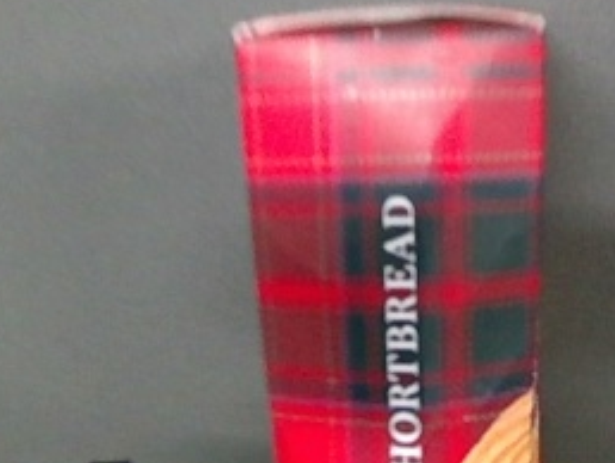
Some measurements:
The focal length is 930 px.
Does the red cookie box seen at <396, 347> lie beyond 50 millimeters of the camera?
Yes
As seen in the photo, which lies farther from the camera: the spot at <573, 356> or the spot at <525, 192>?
The spot at <573, 356> is deeper.
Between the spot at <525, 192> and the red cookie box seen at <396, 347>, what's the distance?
About 28 millimeters, straight-line.
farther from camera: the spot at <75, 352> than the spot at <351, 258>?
Yes
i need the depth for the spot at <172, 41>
223 millimeters, roughly.
